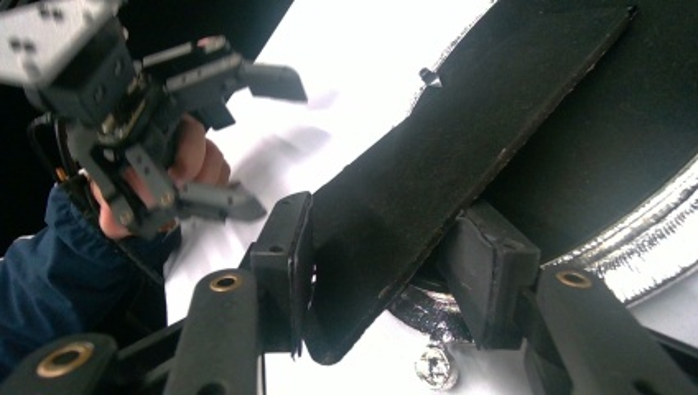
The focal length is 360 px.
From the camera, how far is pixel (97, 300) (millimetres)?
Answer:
about 337 mm
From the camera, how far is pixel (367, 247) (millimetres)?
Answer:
about 95 mm
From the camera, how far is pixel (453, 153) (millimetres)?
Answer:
about 98 mm
